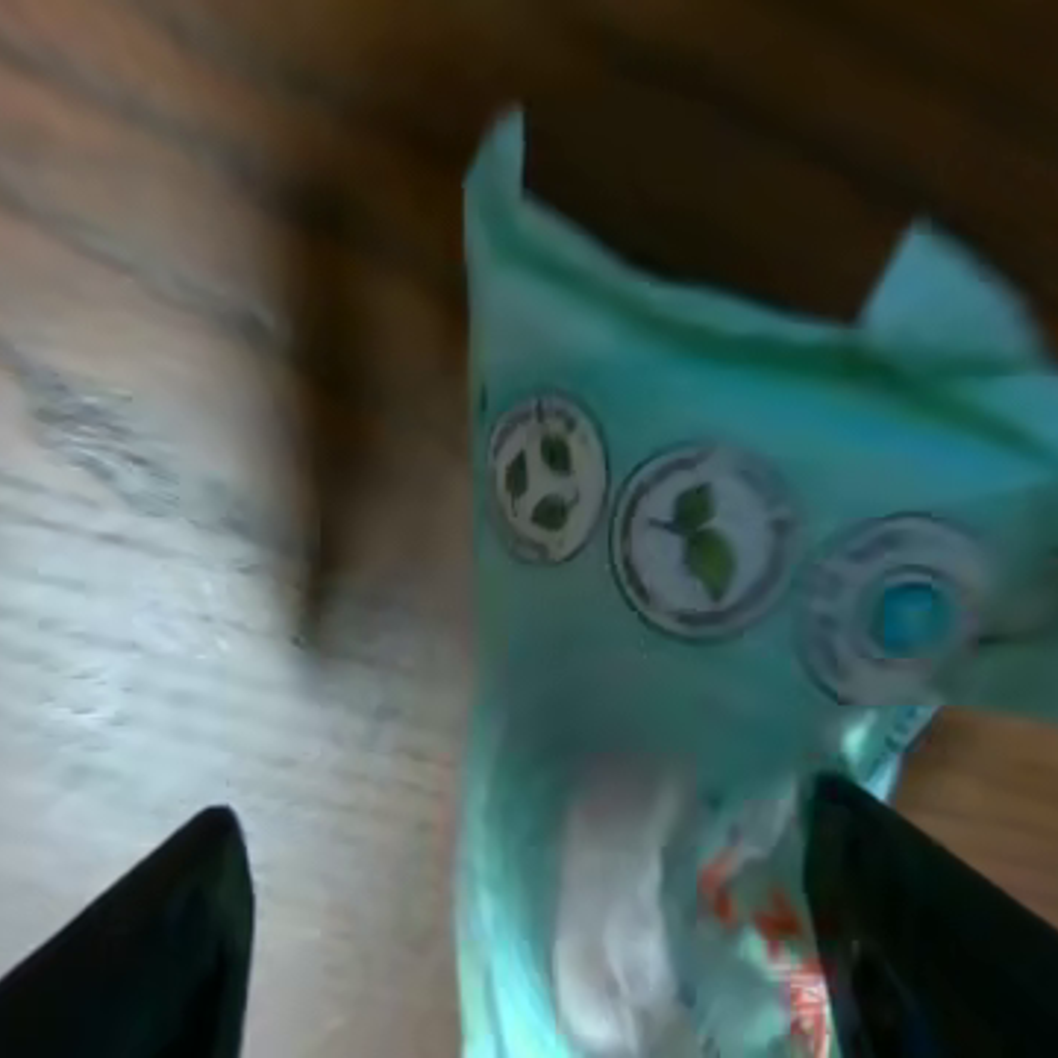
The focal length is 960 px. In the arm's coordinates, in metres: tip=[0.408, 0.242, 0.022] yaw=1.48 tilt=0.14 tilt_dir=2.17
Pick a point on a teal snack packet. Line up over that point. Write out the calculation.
Teal snack packet: at (745, 559)
Where the gripper would land: (475, 723)
Gap right in the image ≈ 0.029 m
Gap up in the image ≈ 0.026 m
Image right, in the arm's axes = (cos(yaw), sin(yaw)) = (cos(1.48), sin(1.48)) = (0.091, 0.996)
Image up, in the arm's axes = (-sin(yaw), cos(yaw)) = (-0.996, 0.091)
Move = gap right · image right + gap up · image up = 0.029 · (0.091, 0.996) + 0.026 · (-0.996, 0.091) = (-0.023, 0.031) m
Target = tip + move = (0.408, 0.242) + (-0.023, 0.031) = (0.385, 0.273) m
Distance to move = √((-0.023)² + 0.031²) = 0.039 m
Already lined up (within 0.02 m)? 0.039 ≥ 0.02, so no
